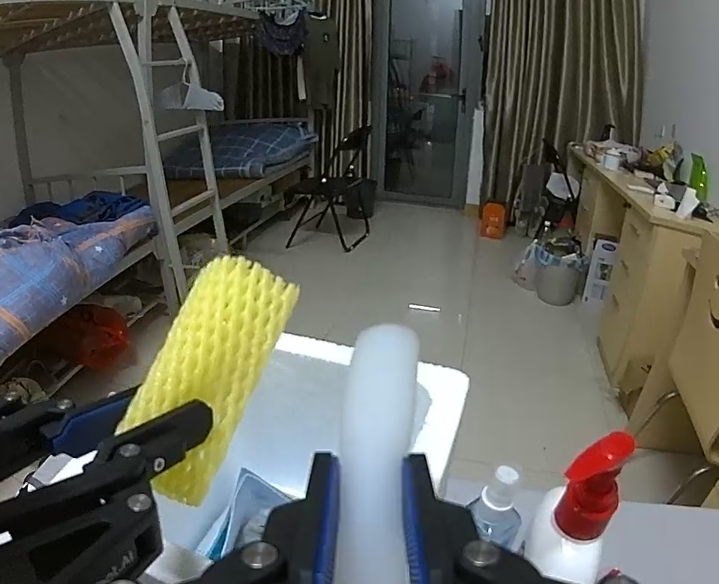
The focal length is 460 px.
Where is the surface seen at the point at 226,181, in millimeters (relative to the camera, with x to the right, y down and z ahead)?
(-832, -708, 2769)

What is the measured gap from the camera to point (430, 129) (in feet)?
11.787

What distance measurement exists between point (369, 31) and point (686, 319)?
10.333ft

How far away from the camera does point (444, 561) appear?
7.2 centimetres

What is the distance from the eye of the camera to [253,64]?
3.481m

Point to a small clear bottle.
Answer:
[496, 504]

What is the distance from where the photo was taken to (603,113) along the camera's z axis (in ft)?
9.752

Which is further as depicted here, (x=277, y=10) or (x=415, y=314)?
(x=277, y=10)

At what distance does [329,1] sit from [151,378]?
377.3 centimetres

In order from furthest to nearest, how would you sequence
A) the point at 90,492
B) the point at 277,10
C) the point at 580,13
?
the point at 580,13
the point at 277,10
the point at 90,492

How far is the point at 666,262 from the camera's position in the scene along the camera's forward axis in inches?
53.77

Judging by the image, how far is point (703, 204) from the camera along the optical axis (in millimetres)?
1688

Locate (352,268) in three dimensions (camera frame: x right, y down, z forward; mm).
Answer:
(-39, -139, 2662)

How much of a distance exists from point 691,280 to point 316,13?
318.0cm

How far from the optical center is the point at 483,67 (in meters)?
3.236

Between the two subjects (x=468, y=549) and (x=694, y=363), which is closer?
(x=468, y=549)

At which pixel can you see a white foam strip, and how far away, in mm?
(378, 436), 121 mm

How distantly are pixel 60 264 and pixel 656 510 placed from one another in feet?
4.768

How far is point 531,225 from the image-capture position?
3.137 m
